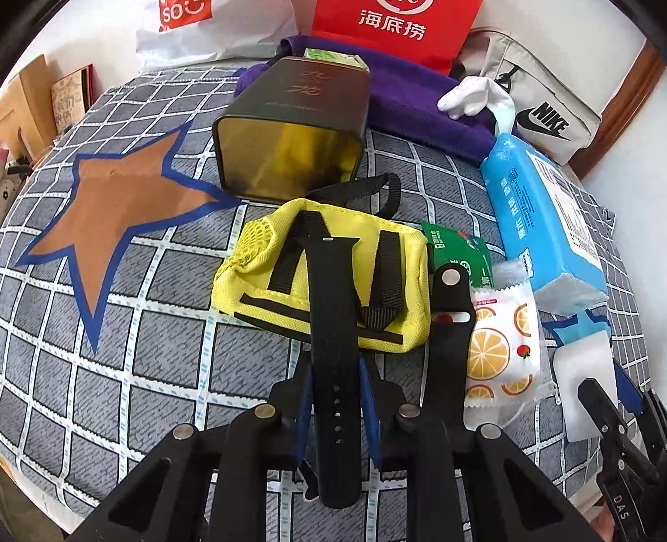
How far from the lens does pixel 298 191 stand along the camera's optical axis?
156mm

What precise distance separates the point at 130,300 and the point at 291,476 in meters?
0.121

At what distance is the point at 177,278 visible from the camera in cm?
12.7

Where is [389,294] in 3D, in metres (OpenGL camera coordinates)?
(0.026, -0.011, -0.125)

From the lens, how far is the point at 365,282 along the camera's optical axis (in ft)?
0.426

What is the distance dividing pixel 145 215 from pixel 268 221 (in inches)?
3.62

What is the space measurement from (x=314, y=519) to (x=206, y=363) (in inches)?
3.58

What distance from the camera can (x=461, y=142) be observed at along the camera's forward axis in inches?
8.64

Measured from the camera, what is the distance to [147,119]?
0.630 ft

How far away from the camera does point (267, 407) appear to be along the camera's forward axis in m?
0.074

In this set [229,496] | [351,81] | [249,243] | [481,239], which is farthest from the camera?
[481,239]

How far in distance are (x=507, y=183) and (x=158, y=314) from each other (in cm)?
27.1

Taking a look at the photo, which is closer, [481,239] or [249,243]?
[249,243]

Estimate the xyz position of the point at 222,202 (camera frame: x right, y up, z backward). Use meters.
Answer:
(-0.070, 0.044, -0.156)

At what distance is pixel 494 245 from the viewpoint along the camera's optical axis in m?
0.189

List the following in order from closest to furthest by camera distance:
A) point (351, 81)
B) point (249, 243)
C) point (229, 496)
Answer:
1. point (229, 496)
2. point (249, 243)
3. point (351, 81)

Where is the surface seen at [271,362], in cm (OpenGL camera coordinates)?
(-2.9, -4.2, -11.7)

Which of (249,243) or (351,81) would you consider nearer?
(249,243)

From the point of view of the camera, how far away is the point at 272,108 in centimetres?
11.7

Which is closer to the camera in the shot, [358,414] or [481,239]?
[358,414]

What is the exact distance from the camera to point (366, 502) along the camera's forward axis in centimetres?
9.2

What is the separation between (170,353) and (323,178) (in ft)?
0.401

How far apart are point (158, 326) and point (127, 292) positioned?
0.030 meters
